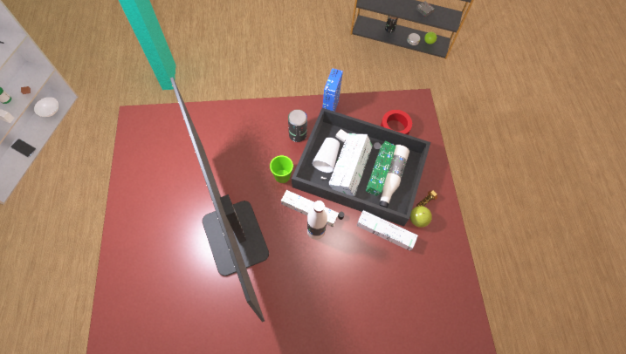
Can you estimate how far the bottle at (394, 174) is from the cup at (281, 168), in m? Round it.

about 0.4 m

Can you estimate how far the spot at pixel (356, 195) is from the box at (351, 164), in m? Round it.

about 0.1 m

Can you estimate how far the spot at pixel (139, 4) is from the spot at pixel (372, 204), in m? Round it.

about 1.7 m

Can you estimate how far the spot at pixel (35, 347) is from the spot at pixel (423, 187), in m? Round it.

about 2.0 m

